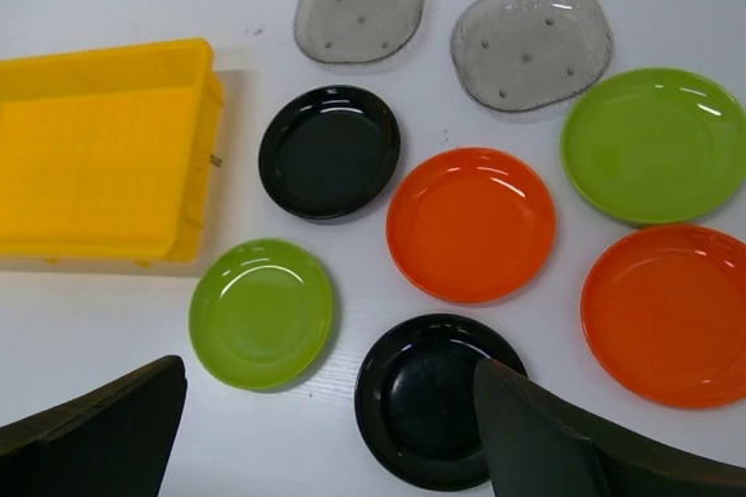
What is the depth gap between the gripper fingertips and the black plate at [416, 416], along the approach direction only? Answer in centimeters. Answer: 13.0 centimeters.
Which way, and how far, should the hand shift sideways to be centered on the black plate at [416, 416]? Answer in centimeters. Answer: Right by 6.7 centimeters.
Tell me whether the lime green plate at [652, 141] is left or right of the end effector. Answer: Right.
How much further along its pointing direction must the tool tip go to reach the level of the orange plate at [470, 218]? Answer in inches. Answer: 11.3 inches.
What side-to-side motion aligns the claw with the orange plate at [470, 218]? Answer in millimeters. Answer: Right by 121 millimeters.
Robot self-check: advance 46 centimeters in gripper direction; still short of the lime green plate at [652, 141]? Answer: No.
